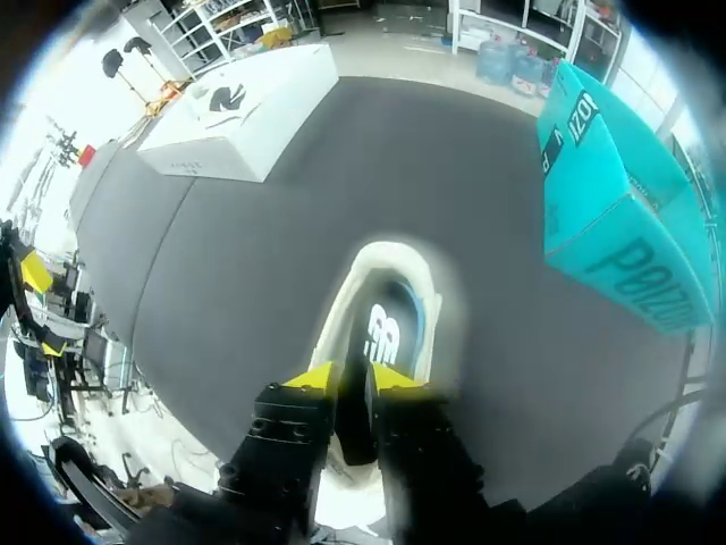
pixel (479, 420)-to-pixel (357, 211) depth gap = 0.084 m
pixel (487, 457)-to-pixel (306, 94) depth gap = 0.137 m
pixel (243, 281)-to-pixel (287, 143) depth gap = 0.050 m
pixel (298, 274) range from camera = 0.268 m
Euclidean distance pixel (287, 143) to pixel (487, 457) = 0.506 m
